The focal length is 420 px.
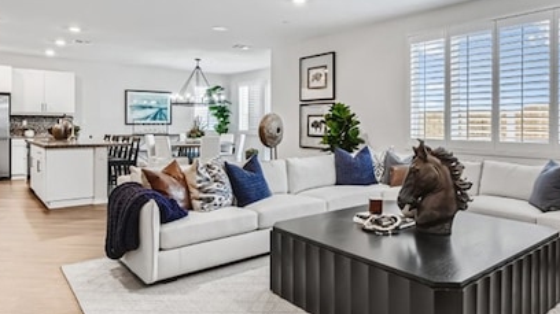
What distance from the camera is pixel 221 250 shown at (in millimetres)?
3487

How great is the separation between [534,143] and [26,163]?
9.03 m

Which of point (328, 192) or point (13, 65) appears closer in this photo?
point (328, 192)

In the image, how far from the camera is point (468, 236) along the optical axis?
8.52 feet

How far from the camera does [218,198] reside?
3765 mm

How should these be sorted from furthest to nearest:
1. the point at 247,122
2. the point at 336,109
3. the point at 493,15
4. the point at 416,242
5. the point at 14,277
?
the point at 247,122, the point at 336,109, the point at 493,15, the point at 14,277, the point at 416,242

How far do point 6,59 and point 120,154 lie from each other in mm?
4116

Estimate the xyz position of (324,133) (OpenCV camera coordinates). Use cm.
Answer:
(72, -38, 661)

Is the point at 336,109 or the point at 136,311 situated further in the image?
the point at 336,109

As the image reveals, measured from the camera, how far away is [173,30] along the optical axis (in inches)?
255

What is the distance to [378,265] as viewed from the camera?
2.21 m

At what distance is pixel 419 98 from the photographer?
5.30 metres

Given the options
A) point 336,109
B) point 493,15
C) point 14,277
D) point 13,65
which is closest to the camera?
point 14,277

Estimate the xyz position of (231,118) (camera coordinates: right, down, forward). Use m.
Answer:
(-1.35, -1.11, 11.97)

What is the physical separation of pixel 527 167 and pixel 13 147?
915cm

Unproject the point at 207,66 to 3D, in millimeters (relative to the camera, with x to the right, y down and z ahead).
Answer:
(-1757, -2262, 10409)

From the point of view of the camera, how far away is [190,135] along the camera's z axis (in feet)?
28.3

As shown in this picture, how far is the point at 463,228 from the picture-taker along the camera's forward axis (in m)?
2.78

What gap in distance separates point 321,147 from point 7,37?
554 centimetres

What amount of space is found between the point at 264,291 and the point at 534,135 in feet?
10.6

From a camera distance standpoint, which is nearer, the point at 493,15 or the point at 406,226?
the point at 406,226

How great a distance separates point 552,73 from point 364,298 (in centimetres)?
326

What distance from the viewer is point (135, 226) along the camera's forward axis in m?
3.22
